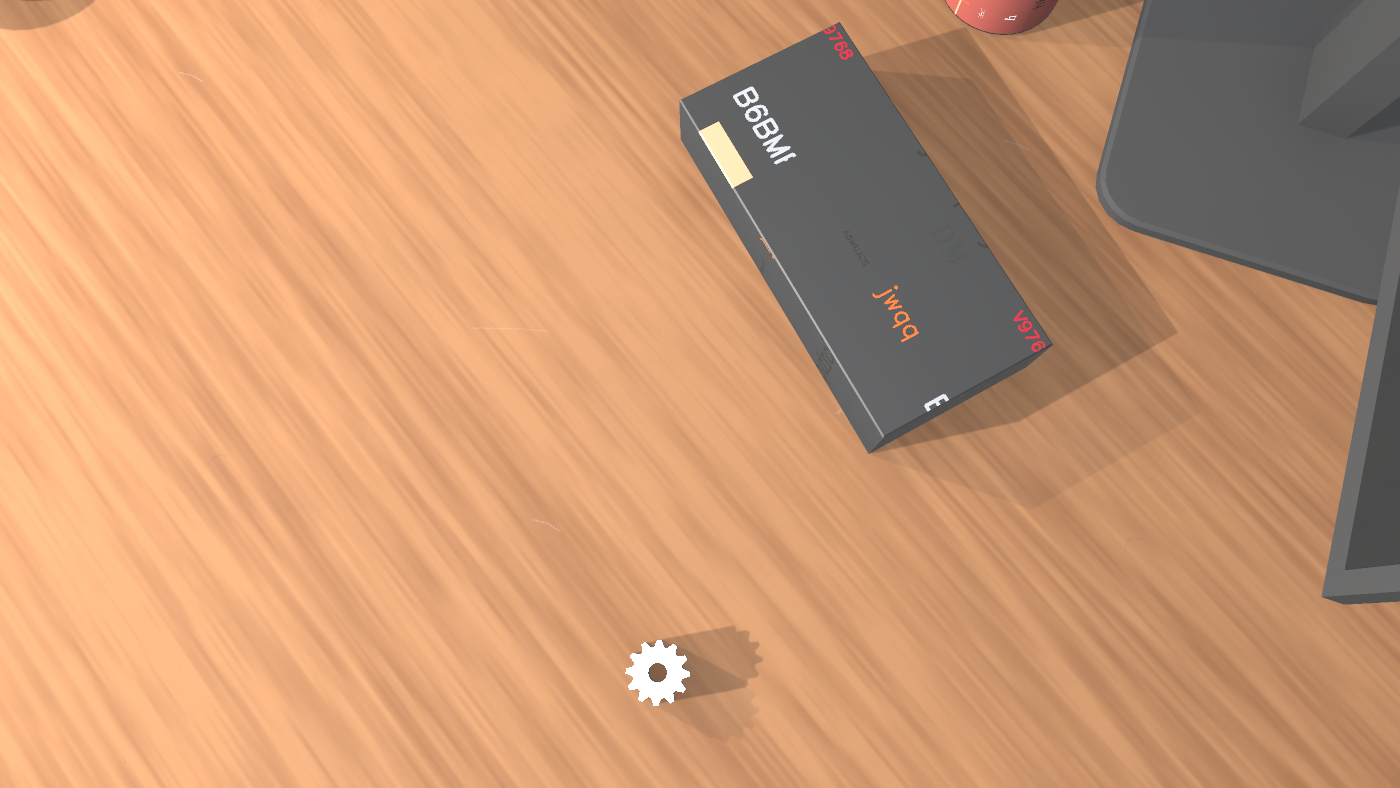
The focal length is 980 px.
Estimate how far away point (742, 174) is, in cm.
47.3
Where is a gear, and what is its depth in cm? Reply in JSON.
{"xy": [646, 679], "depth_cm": 43.7}
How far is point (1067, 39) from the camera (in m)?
0.537
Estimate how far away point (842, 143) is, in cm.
47.8
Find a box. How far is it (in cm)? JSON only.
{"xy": [858, 236], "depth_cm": 46.6}
